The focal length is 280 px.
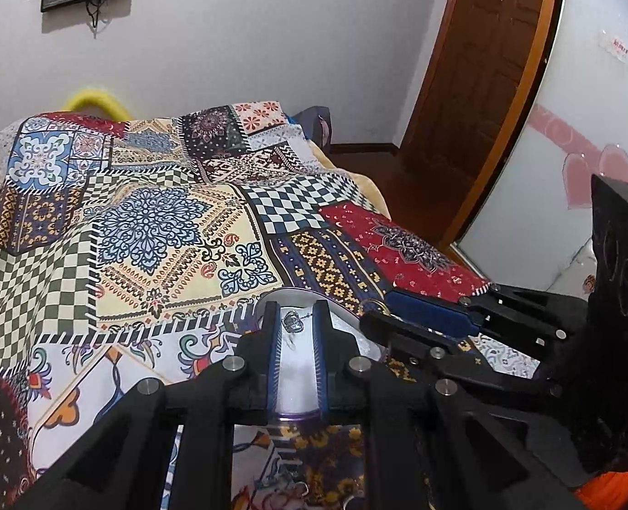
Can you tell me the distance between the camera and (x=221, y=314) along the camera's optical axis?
0.226 meters

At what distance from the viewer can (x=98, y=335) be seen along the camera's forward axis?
0.551 feet

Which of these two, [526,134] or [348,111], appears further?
[348,111]

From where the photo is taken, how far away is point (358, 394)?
0.072 metres

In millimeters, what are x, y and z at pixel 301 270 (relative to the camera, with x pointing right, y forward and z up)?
(-12, 270, -15)

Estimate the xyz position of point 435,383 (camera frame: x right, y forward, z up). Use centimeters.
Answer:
(3.7, 7.2, -3.9)

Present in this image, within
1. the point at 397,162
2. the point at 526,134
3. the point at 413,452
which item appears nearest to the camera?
the point at 413,452

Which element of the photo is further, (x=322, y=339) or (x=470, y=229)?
(x=470, y=229)

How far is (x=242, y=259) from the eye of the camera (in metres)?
0.265

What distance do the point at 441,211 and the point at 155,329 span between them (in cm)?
189.0

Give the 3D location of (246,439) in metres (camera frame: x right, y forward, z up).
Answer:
(-0.045, 0.162, -0.130)

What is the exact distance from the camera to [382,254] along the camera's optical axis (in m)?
0.303

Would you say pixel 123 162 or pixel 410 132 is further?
pixel 410 132

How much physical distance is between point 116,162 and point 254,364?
0.503 m

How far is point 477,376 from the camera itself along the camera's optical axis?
0.093 meters

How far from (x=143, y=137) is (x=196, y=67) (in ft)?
2.546

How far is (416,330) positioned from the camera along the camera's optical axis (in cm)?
12.8

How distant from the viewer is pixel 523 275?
0.943 metres

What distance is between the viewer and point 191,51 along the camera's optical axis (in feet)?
3.032

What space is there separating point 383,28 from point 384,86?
0.450 meters

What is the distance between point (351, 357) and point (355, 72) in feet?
6.005

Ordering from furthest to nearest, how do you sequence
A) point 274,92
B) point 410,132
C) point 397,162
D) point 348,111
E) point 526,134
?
point 397,162 → point 410,132 → point 348,111 → point 274,92 → point 526,134

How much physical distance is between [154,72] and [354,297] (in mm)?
1295
